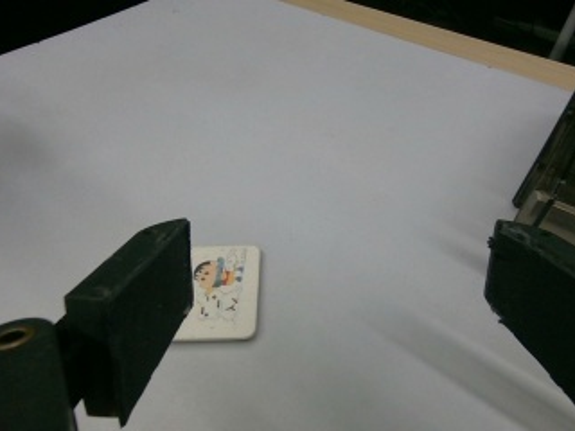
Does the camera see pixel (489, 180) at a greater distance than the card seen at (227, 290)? Yes
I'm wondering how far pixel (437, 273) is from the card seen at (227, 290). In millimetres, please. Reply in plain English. As the crow flies, the card seen at (227, 290) to pixel (437, 273) is 119 mm.
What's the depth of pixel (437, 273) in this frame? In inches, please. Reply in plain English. From where the picture was taken, pixel (437, 273) is about 8.7 in away.
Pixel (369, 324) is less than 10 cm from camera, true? No
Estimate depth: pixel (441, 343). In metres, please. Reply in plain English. Pixel (441, 343) sits 0.194 m from the camera.
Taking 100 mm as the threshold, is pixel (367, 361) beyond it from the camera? Yes
